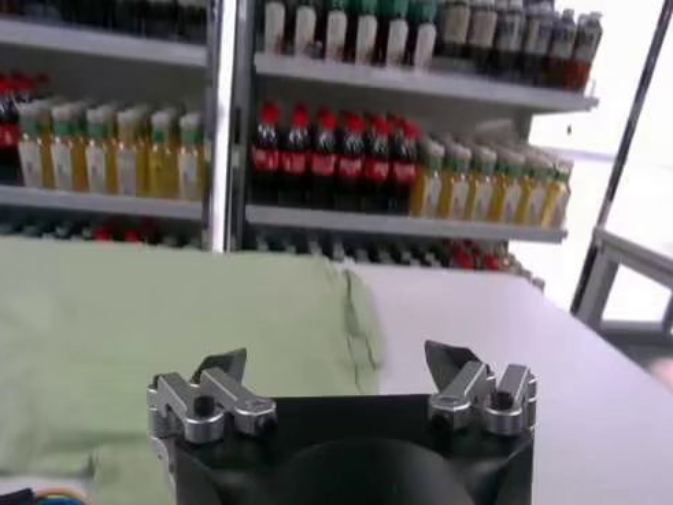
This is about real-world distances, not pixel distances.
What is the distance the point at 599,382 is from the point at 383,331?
25.5 centimetres

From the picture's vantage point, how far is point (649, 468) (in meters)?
0.411

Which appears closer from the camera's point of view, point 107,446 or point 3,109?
point 107,446

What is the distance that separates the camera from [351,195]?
3.204 feet

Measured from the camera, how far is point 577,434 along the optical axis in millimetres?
440

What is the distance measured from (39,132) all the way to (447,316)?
0.814 meters

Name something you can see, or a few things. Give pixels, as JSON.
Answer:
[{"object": "green cloth", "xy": [76, 343]}]

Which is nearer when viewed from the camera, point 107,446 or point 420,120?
point 107,446

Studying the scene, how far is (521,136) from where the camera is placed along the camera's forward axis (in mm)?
1218

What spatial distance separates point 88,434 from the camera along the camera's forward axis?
343mm

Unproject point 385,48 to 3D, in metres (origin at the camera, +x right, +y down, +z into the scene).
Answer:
(0.100, -0.414, 0.914)

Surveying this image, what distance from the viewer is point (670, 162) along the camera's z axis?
6.187 feet

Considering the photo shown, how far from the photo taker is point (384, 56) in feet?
3.035

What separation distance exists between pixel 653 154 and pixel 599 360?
1.725 meters

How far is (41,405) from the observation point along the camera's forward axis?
14.22 inches

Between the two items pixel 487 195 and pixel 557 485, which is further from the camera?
pixel 487 195

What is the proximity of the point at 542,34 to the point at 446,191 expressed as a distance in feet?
1.253

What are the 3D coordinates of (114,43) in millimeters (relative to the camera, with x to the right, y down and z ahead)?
(-401, -377, 797)
